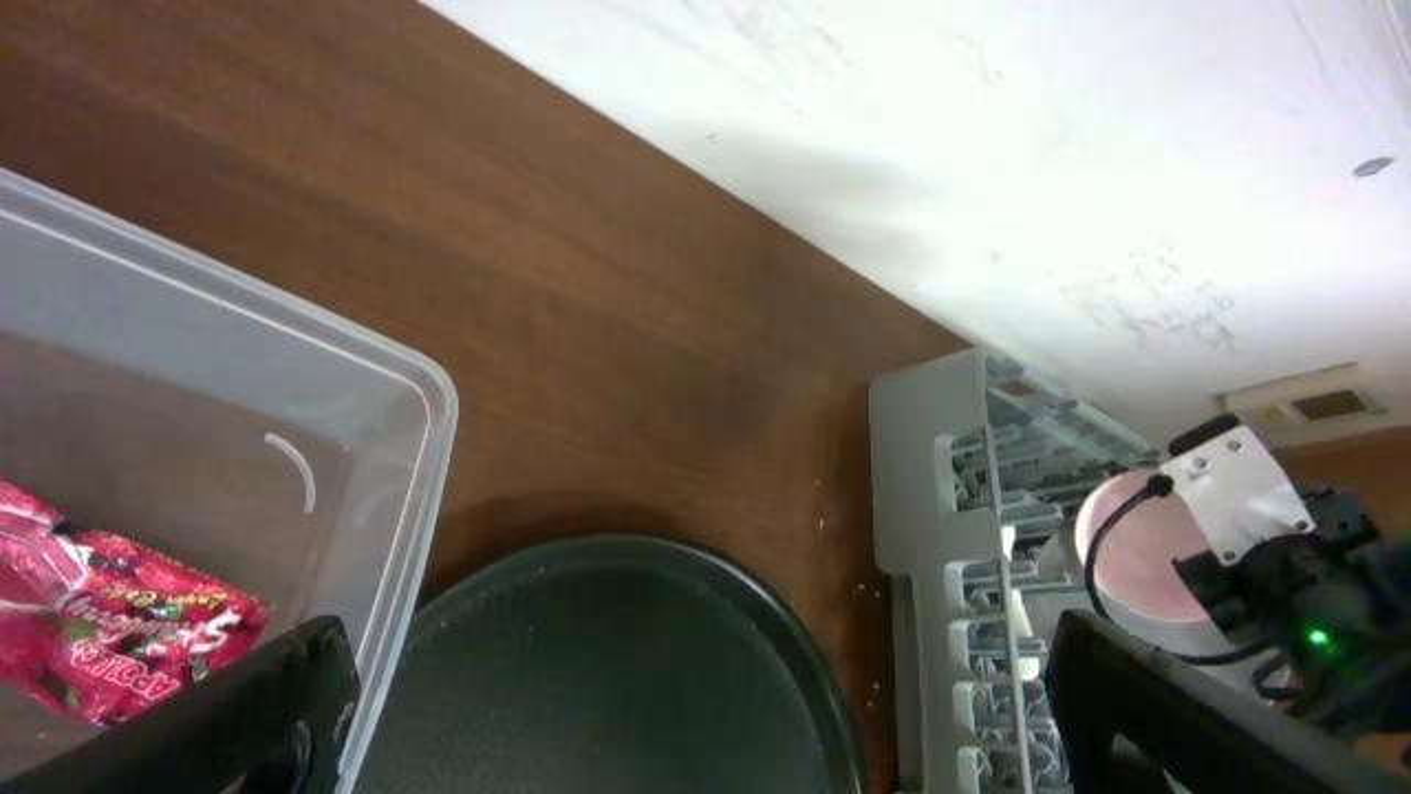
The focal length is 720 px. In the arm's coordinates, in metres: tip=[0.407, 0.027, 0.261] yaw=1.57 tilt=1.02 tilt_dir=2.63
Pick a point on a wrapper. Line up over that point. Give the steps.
Wrapper: pixel (111, 618)
Spot straight below the gripper: (292, 667)
Error right in the picture ≈ -0.063 m
Error up in the picture ≈ 0.015 m
Picture right, in the arm's axes = (cos(yaw), sin(yaw)) = (cos(1.57), sin(1.57)) = (0.001, 1.000)
Picture up, in the arm's axes = (-sin(yaw), cos(yaw)) = (-1.000, 0.001)
Move = error right × picture right + error up × picture up = -0.063 × (0.001, 1.000) + 0.015 × (-1.000, 0.001) = (-0.015, -0.063) m
Target = tip + move = (0.407, 0.027) + (-0.015, -0.063) = (0.392, -0.036) m
Distance to move = √((-0.015)² + (-0.063)²) = 0.065 m
Lined up to begin with (within 0.02 m)? 0.065 ≥ 0.02, so no
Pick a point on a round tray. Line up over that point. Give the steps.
Round tray: pixel (618, 660)
Spot straight below the gripper: (292, 667)
Error right in the picture ≈ 0.159 m
Error up in the picture ≈ 0.007 m
Picture right, in the arm's axes = (cos(yaw), sin(yaw)) = (cos(1.57), sin(1.57)) = (0.001, 1.000)
Picture up, in the arm's axes = (-sin(yaw), cos(yaw)) = (-1.000, 0.001)
Move = error right × picture right + error up × picture up = 0.159 × (0.001, 1.000) + 0.007 × (-1.000, 0.001) = (-0.007, 0.159) m
Target = tip + move = (0.407, 0.027) + (-0.007, 0.159) = (0.400, 0.186) m
Distance to move = √((-0.007)² + 0.159²) = 0.159 m
Lined up to begin with (within 0.02 m)? 0.159 ≥ 0.02, so no
